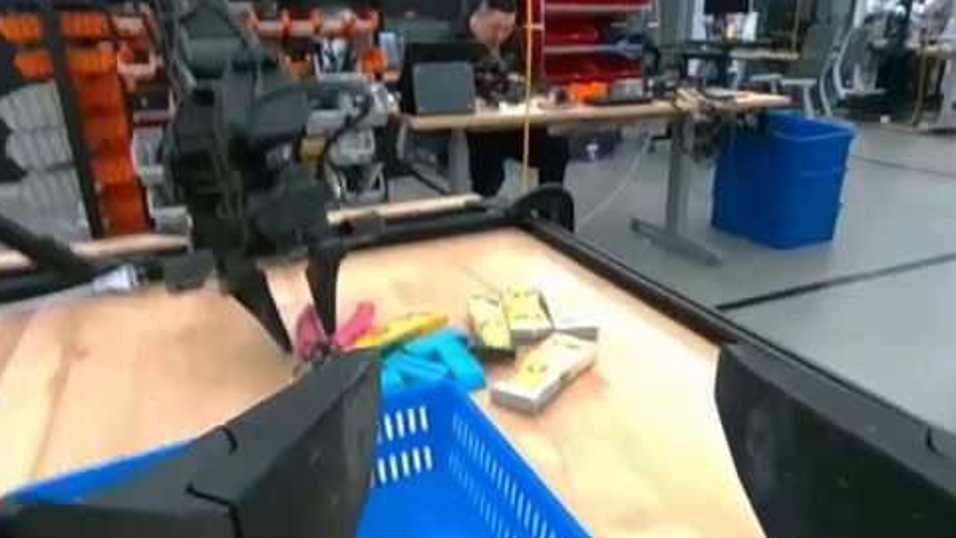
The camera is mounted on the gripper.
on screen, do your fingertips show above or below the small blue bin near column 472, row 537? above
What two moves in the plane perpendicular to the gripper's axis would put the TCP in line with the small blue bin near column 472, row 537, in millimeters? left 17 mm; down 197 mm
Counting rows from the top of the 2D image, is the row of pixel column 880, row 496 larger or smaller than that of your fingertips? larger
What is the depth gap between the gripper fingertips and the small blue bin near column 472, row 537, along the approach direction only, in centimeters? 16.7 cm
